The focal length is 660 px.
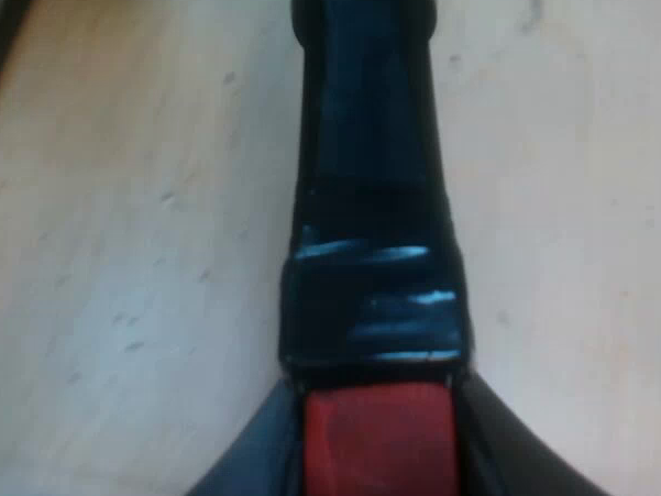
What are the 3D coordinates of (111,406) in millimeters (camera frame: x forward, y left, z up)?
(213, 69, -50)

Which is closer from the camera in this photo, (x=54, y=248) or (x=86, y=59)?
(x=54, y=248)

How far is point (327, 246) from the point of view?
0.096m

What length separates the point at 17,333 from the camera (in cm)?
22.0

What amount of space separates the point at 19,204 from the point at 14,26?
0.063 metres

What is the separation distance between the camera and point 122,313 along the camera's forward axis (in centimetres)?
22.3

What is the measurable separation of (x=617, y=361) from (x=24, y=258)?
201 millimetres

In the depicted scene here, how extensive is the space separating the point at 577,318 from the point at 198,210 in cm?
13.6

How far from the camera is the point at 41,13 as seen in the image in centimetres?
26.1

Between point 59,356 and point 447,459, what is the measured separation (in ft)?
0.546

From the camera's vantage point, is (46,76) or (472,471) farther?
(46,76)

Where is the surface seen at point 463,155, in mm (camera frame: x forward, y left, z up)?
(244, -49, 34)

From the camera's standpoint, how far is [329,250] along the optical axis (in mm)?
96

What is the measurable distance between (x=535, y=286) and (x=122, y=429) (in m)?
0.143

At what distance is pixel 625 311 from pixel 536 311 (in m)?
0.030

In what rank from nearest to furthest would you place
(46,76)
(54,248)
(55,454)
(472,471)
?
(472,471) → (55,454) → (54,248) → (46,76)

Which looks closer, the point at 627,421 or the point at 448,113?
the point at 627,421

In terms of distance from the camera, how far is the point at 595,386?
0.217 metres

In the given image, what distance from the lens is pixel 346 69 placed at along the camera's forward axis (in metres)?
0.110

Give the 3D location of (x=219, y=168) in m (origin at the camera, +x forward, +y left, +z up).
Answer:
(0.241, 0.040, 0.028)

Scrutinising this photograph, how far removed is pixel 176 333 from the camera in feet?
0.725

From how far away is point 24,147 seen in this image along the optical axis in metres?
0.243

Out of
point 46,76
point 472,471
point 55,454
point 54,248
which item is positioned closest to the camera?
point 472,471
